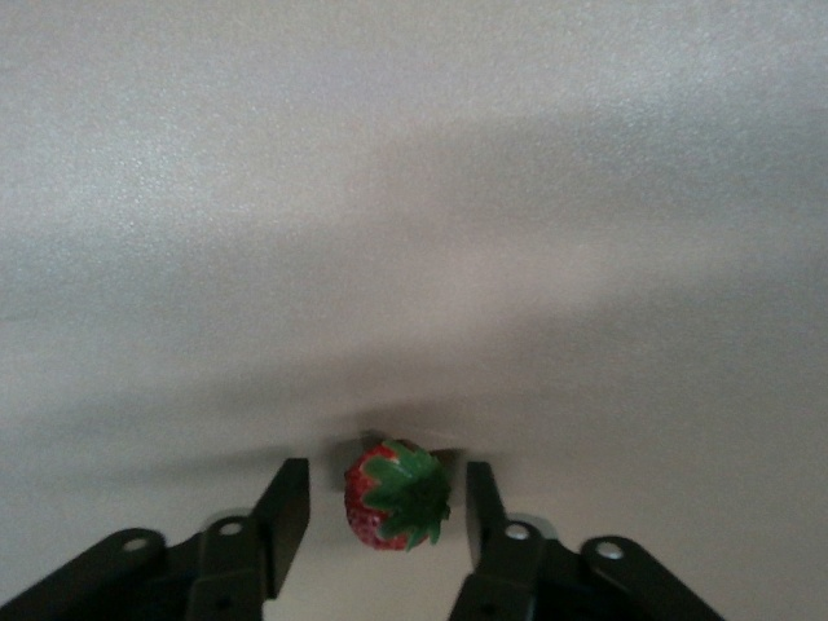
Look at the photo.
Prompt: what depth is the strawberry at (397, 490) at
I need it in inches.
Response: 5.6 inches

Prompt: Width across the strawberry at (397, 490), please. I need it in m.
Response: 0.030 metres

